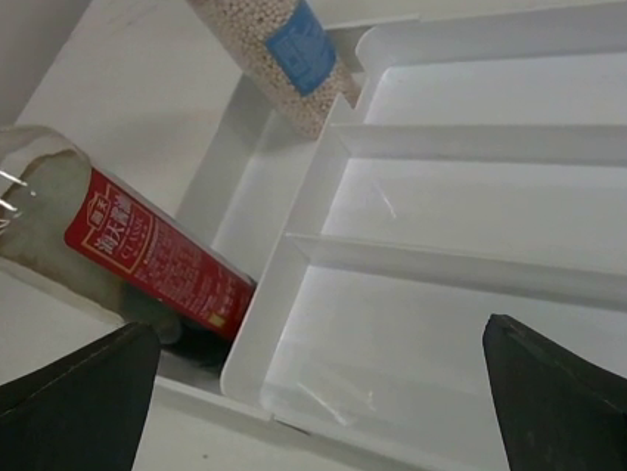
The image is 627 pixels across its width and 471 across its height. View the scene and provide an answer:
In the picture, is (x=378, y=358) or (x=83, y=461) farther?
(x=378, y=358)

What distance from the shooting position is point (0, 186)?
228mm

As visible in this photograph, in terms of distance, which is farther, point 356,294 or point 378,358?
point 356,294

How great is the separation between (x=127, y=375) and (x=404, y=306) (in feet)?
0.706

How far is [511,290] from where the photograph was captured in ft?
0.974

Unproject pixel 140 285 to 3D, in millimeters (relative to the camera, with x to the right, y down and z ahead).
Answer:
(-81, 24, 276)

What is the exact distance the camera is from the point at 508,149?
332 mm

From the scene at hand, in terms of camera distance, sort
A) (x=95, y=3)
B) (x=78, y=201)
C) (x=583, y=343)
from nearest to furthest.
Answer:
(x=78, y=201)
(x=583, y=343)
(x=95, y=3)

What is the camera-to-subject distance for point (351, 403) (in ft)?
1.017

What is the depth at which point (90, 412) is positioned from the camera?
4.32 inches

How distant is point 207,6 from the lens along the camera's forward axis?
335mm

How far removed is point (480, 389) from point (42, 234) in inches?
8.28

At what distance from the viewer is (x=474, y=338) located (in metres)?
0.294

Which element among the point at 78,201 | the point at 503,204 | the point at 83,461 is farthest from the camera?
the point at 503,204

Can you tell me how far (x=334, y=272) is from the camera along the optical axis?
357mm

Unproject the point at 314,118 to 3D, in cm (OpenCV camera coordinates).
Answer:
(0.1, -8.1, 40.7)

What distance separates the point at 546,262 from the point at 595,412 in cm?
22.7

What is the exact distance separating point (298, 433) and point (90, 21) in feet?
2.036

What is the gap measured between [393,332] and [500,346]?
0.190 meters

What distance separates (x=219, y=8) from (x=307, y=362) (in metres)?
0.208

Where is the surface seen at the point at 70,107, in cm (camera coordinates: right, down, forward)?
(-26.5, -13.9, 64.6)

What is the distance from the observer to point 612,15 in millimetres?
320

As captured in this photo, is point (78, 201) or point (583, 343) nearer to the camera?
point (78, 201)
